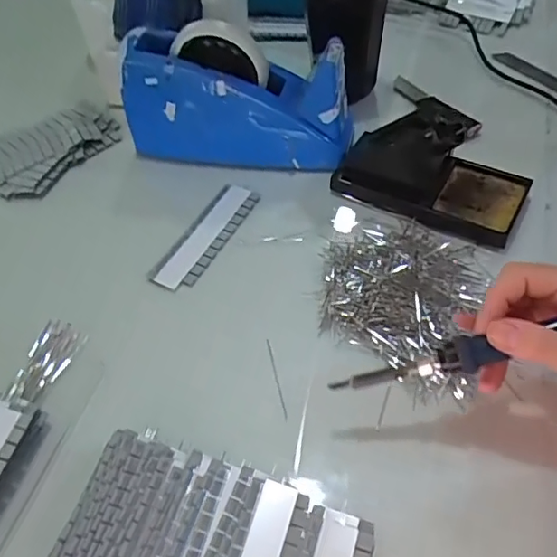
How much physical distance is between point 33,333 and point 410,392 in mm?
298

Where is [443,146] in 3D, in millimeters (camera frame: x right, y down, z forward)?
(134, -107, 457)

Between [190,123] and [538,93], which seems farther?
[538,93]

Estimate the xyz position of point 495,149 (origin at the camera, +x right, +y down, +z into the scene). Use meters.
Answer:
(0.200, -0.118, 0.518)

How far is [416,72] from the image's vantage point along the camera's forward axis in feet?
1.955

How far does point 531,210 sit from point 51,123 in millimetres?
487

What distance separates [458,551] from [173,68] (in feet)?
1.402

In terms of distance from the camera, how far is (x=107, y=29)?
0.595m

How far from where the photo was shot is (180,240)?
0.491 meters

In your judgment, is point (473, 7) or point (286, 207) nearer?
point (286, 207)

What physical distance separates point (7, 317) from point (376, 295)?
297mm

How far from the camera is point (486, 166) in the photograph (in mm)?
504

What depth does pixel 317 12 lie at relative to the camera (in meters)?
0.528

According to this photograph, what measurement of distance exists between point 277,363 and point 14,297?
0.735 ft

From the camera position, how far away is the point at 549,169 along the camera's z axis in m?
0.506

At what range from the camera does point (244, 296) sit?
454mm

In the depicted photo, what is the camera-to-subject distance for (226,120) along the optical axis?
20.40 inches

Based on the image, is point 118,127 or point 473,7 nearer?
point 118,127

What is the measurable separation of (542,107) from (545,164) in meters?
0.093

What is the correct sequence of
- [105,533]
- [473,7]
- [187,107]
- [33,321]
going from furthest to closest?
[473,7] > [187,107] > [33,321] > [105,533]

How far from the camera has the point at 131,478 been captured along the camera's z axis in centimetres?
35.4

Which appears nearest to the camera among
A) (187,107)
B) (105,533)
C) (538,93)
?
(105,533)

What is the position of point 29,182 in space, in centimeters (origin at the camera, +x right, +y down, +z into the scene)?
(-24.2, -9.3, 54.8)
